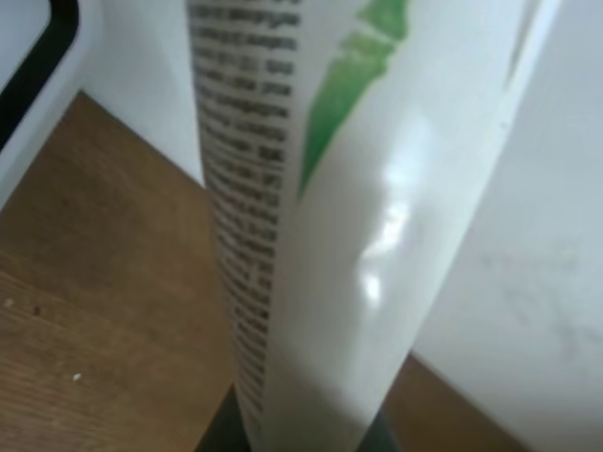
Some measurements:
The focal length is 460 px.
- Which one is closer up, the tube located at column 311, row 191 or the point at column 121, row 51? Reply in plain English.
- Of the tube located at column 311, row 191 and the point at column 121, row 51, nearest the camera position is the tube located at column 311, row 191.
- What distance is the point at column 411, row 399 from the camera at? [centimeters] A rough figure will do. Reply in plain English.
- The depth of the point at column 411, row 399 is 41 cm.
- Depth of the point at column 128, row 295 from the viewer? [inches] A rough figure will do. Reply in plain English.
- From the lens, the point at column 128, row 295 is about 8 in away.
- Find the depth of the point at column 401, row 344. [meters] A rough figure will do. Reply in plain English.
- Looking through the camera, the point at column 401, row 344 is about 0.06 m away.
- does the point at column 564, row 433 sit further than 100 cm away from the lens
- no
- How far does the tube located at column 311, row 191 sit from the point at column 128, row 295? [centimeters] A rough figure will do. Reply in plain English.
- Taking depth into account, the point at column 128, row 295 and the tube located at column 311, row 191 are 19 cm apart.
